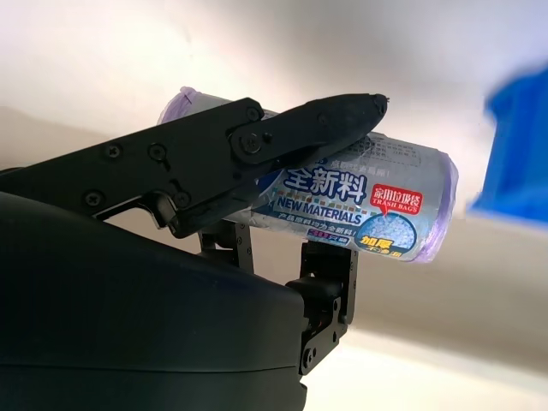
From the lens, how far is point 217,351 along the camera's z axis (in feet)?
0.230

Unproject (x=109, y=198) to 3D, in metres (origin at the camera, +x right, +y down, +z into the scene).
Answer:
(-0.035, -0.002, 0.068)

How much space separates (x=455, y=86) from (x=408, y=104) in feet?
0.108

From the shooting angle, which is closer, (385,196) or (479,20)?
(385,196)

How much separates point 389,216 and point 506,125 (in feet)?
0.480

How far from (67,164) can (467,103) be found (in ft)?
0.805

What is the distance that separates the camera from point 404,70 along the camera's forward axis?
0.221 meters

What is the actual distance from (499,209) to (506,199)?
18mm

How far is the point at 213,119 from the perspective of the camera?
0.267 ft

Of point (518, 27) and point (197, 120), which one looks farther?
point (518, 27)

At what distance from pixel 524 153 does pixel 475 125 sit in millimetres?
71

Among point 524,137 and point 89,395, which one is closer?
point 89,395

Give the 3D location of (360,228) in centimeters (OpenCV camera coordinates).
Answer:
(2.6, 0.7, 11.0)

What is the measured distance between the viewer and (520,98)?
0.195 meters

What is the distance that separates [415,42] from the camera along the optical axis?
0.200m

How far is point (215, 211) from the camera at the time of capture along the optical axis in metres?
0.082

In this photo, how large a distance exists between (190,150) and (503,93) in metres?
0.216

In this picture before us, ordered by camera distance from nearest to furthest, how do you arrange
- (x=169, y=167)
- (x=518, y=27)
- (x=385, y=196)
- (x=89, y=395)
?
(x=89, y=395) < (x=169, y=167) < (x=385, y=196) < (x=518, y=27)

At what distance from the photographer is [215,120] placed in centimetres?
8.2

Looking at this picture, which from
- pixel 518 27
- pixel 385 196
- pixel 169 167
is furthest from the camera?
pixel 518 27

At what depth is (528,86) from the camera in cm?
19.3

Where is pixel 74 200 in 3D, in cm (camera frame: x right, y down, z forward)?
(-4.0, -0.1, 6.5)

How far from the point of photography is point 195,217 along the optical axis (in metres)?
0.079
